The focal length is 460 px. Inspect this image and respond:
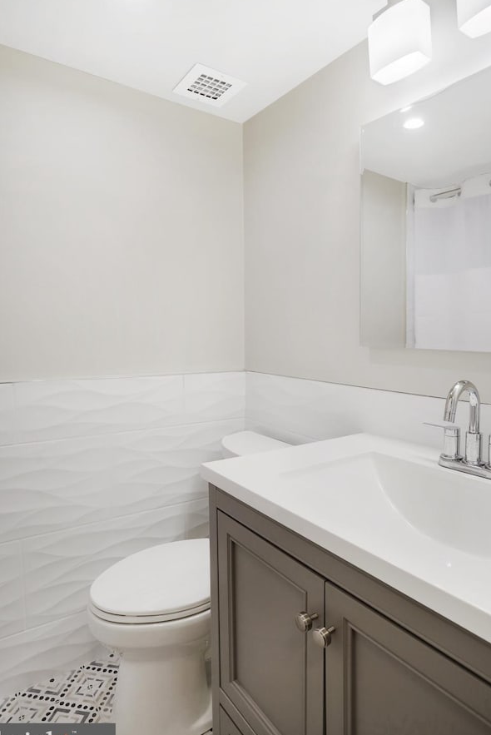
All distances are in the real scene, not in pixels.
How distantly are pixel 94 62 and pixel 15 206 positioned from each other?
1.94ft

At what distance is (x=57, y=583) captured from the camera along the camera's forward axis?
1687mm

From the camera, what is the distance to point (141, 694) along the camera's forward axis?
4.58 feet

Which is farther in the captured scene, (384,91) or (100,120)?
(100,120)

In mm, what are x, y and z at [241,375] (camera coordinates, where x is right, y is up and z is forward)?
(-17, -38, 2112)

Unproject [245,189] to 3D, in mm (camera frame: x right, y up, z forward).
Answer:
(2, 809, 2080)

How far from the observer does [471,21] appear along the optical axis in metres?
1.07

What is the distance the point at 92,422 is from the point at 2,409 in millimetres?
307

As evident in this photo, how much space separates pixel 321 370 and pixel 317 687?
1037 millimetres

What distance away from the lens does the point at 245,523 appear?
103 cm

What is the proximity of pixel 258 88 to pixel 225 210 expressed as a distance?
49 centimetres

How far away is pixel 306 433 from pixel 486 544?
857 millimetres

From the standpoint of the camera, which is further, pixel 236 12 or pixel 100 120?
pixel 100 120

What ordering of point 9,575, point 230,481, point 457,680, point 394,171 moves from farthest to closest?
point 9,575 → point 394,171 → point 230,481 → point 457,680

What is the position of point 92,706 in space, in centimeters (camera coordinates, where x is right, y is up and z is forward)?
(-51, -113, 154)

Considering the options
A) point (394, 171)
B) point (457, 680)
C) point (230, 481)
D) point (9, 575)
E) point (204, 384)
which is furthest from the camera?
point (204, 384)

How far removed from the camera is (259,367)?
79.9 inches

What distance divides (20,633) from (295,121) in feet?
6.98

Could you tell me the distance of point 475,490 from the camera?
990mm

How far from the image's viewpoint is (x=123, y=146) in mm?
1783

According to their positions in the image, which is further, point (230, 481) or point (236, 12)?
point (236, 12)

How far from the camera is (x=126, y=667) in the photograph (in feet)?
4.64

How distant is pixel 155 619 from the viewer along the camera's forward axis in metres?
1.31
